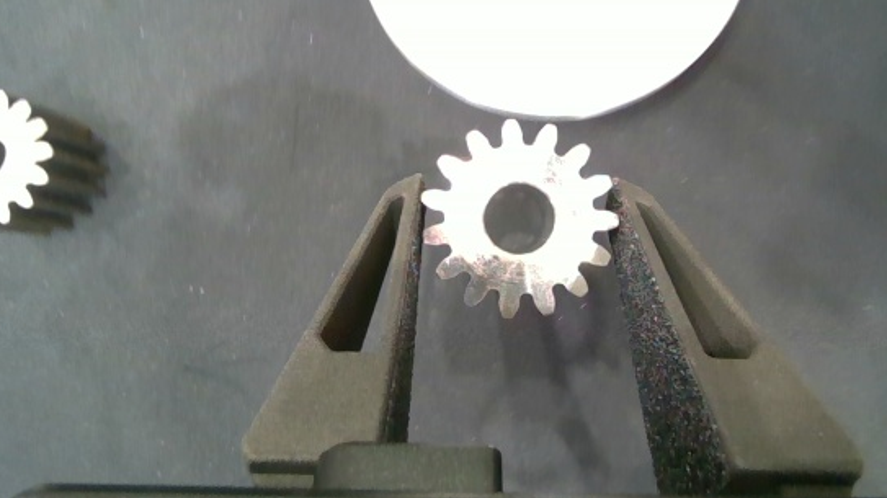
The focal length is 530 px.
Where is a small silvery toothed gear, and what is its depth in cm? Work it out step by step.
Location: (25, 168)
Opposite edges: (26, 102), (26, 231)
Size in pixels = 231 - 102 = 129 px
True size ≈ 4.0 cm
Distance = focal length × true size / size in pixels = 530 × 4.0 / 129 = 16.4 cm
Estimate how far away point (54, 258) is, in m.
0.177
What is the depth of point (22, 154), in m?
0.156
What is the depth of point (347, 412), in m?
0.067
